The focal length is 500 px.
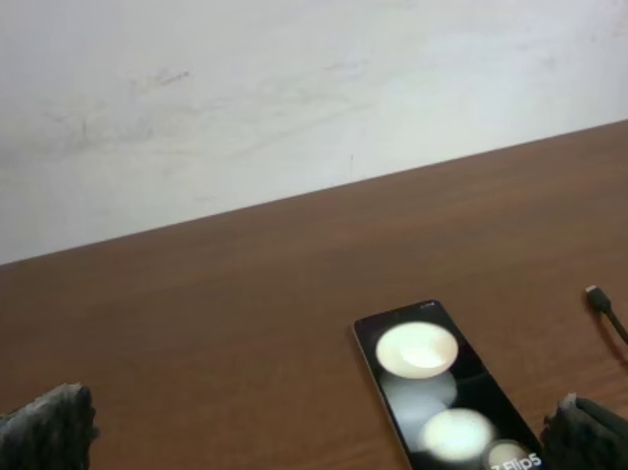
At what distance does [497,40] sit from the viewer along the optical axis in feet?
1.925

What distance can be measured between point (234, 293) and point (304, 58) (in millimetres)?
281

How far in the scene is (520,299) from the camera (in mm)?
380

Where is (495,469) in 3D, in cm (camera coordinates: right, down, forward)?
(9.6, 12.4, 25.4)

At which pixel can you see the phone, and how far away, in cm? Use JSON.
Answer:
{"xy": [454, 408], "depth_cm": 29.5}

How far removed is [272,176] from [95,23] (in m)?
0.248

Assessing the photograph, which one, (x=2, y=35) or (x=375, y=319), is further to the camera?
(x=2, y=35)

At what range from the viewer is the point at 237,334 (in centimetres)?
40.9

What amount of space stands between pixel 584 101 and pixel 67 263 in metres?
0.676

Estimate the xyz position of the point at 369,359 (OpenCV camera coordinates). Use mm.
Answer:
(39, 88, 348)

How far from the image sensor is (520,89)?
2.027ft

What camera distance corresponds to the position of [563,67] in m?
0.614

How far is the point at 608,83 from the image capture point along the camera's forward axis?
63.1 centimetres

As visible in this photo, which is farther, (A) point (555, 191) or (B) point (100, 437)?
(A) point (555, 191)

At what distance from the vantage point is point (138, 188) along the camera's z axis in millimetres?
602

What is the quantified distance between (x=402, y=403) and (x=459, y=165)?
391mm

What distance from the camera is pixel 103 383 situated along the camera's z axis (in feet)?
1.271
